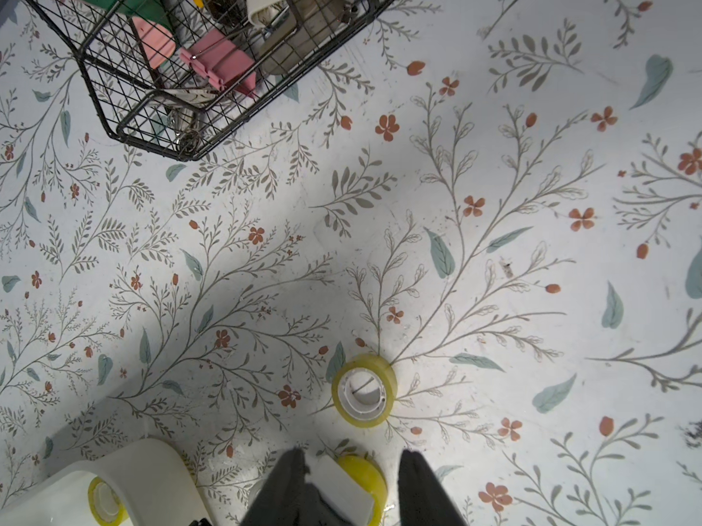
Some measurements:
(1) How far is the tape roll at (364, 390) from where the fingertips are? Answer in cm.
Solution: 15.5 centimeters in a straight line.
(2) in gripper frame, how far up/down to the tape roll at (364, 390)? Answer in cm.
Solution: Move the gripper 9.2 centimeters down.
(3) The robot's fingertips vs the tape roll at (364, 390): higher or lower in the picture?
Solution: The robot's fingertips are lower in the picture.
